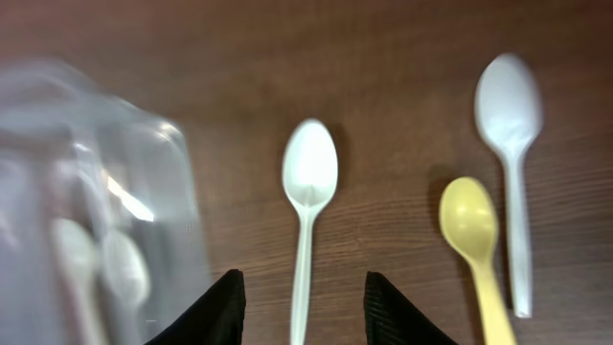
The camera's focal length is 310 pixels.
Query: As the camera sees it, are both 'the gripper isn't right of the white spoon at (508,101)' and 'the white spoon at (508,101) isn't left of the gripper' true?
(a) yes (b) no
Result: a
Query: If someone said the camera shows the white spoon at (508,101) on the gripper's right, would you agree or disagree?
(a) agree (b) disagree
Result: a
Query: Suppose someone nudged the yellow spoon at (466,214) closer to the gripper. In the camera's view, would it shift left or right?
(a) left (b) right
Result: a
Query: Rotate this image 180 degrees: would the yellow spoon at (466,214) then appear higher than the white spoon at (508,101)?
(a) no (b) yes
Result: b
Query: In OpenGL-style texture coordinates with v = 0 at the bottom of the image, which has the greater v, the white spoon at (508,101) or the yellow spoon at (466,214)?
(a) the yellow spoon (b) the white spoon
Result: b
